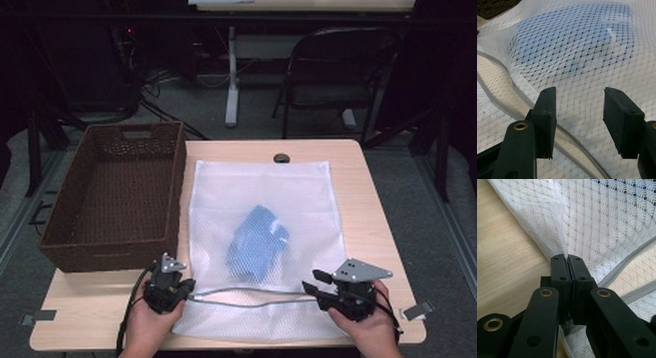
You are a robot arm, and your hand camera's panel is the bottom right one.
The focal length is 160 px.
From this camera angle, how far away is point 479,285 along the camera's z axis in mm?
101

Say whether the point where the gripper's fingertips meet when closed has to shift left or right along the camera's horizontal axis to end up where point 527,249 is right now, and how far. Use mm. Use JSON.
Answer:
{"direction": "left", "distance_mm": 30}

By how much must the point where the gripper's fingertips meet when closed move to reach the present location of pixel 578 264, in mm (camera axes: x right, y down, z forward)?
(5, -4, -20)

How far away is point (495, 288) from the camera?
102mm

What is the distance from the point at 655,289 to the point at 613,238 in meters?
0.05

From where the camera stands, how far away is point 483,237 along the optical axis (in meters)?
0.11

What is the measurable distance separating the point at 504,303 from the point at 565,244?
5.5cm

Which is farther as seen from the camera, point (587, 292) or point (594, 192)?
point (594, 192)

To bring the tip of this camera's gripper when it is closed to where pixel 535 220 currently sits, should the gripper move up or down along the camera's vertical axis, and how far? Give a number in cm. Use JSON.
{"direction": "up", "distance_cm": 3.4}

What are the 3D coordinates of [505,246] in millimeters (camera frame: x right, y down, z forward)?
(-43, -16, 112)

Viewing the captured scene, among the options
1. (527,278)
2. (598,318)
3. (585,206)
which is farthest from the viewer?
(585,206)

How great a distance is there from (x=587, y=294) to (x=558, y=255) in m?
0.03

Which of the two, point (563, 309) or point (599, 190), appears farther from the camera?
point (599, 190)

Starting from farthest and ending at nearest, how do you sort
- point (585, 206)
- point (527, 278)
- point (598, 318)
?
point (585, 206), point (527, 278), point (598, 318)

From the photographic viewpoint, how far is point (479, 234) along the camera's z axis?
0.11 m

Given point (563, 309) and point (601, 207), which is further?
point (601, 207)

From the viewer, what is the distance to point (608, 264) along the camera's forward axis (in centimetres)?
11.0

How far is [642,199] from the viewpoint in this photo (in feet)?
0.47

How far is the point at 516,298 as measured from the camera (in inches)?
4.04

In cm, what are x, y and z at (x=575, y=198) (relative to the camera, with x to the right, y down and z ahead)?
(0.7, -5.5, 12.9)

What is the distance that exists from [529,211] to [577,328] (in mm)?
80

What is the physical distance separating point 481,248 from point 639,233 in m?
0.12

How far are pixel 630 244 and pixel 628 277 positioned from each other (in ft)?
0.09

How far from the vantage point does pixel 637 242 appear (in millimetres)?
135

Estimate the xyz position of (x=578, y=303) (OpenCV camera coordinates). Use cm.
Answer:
(0.6, 1.7, 8.0)

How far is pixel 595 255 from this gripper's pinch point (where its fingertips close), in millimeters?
21

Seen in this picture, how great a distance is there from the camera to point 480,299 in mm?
98
